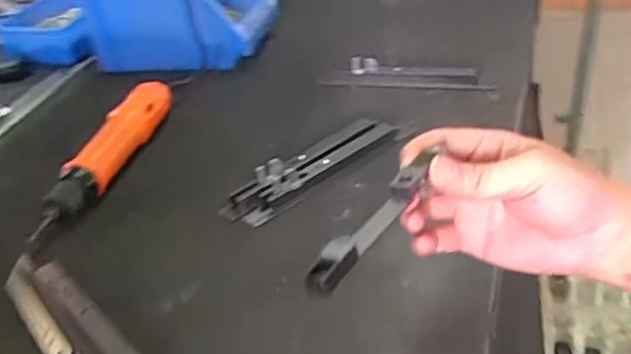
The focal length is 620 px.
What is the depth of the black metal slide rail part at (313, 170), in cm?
61.3
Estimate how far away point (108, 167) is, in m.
0.634
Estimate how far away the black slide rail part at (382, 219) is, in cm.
34.7
